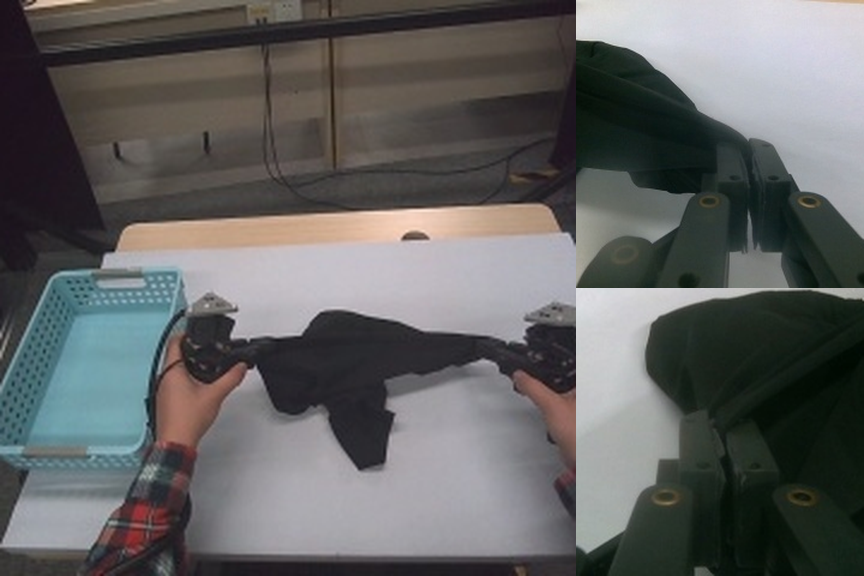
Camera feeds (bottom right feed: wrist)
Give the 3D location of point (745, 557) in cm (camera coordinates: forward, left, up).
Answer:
(8.4, -0.6, -2.9)

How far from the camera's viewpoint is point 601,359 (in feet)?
0.64

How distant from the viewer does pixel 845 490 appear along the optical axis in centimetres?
16.5

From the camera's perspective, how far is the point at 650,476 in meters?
0.17

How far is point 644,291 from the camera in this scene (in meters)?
0.24

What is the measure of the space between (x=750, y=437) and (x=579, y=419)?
0.349 feet

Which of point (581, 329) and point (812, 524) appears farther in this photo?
point (581, 329)

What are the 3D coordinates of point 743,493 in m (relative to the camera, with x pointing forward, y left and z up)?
(0.080, -0.005, -0.014)

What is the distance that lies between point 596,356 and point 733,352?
0.256 ft

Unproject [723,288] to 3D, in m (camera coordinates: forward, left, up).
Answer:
(0.267, -0.003, 0.109)

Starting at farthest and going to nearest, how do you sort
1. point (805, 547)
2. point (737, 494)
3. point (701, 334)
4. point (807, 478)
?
point (701, 334) > point (807, 478) > point (737, 494) > point (805, 547)

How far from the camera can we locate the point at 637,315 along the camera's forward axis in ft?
0.73

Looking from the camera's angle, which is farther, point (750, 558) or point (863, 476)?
point (863, 476)

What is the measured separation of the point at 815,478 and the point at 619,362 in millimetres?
121

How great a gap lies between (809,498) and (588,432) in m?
0.12

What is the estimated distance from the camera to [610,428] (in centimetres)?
17.4

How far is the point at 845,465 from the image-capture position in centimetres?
17.0

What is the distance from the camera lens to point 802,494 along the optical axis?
0.08 metres

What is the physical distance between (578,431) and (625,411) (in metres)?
0.03

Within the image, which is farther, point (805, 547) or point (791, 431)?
point (791, 431)

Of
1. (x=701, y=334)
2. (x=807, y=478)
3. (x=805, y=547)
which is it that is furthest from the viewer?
(x=701, y=334)

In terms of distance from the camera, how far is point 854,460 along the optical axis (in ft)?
0.56

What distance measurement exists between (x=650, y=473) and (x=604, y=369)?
0.221 feet
